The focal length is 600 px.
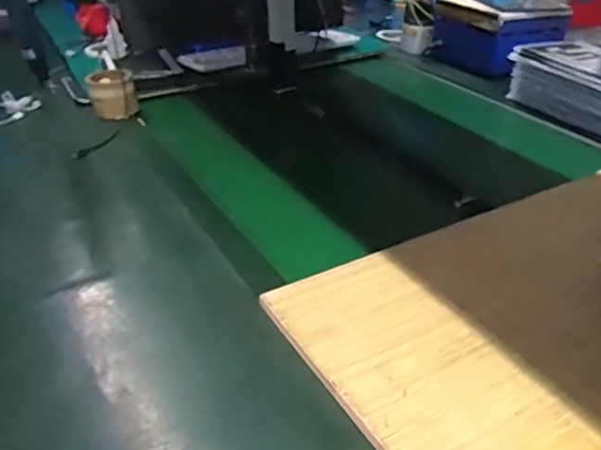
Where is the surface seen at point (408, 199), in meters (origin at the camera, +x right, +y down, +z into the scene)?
(0.221, -0.052, 1.219)

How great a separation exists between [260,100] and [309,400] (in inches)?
38.33

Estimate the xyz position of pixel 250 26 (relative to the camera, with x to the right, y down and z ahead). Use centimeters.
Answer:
(-11.2, -45.2, 137.3)

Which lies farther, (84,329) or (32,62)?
(32,62)

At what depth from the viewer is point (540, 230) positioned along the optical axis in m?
0.713

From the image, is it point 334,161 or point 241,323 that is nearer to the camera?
point 241,323

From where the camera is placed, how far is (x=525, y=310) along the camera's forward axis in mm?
622

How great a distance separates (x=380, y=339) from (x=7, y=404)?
0.374 meters

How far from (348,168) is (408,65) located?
0.407m

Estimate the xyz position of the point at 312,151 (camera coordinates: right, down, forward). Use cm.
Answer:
(2.4, -14.5, 119.1)

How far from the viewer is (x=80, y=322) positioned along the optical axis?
69.7 centimetres

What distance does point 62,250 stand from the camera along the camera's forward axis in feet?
2.784

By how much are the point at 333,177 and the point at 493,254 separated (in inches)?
21.92

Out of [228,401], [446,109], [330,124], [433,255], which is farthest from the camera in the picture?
[446,109]

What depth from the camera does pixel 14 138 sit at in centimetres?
126.0

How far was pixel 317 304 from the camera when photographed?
2.164 feet

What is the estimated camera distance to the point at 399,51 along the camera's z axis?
4.878 feet

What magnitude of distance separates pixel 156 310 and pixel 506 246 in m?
0.411

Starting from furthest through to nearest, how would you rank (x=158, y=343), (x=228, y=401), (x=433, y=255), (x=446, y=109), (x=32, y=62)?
(x=446, y=109), (x=32, y=62), (x=433, y=255), (x=158, y=343), (x=228, y=401)

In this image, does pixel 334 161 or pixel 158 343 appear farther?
pixel 334 161

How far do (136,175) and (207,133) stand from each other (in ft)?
0.528

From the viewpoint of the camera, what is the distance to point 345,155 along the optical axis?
1.197m

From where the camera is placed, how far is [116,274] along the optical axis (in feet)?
2.546
